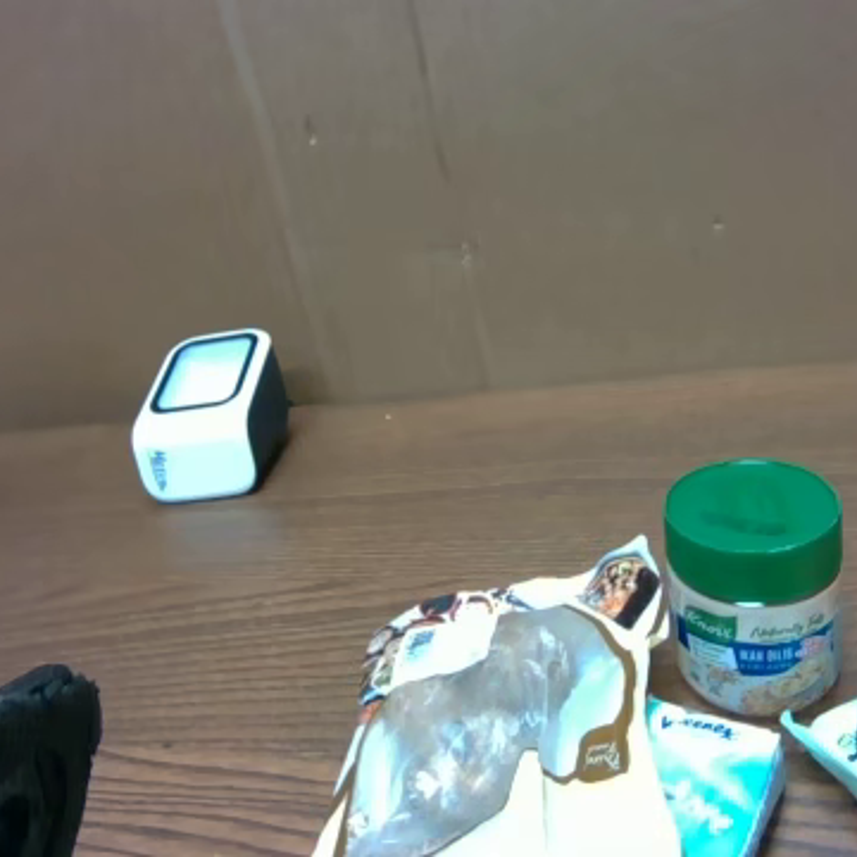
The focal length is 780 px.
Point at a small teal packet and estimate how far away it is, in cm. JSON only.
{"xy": [720, 762], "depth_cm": 26.0}
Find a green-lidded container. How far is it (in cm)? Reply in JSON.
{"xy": [751, 510], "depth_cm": 29.1}
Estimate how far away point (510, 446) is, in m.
0.55
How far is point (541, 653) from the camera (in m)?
0.32
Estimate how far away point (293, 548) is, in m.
0.48
